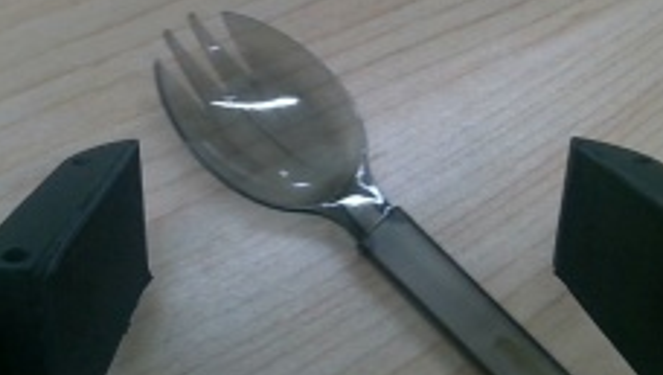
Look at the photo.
straight-line distance the point at <580, 62> to the spork at <283, 126>: 7.1 centimeters
the spork at <283, 126> distance to camera: 12.9 centimeters
the point at <222, 42> or the point at <94, 187> in front: The point at <94, 187>
the point at <580, 62> depth (from camera): 14.7 centimeters
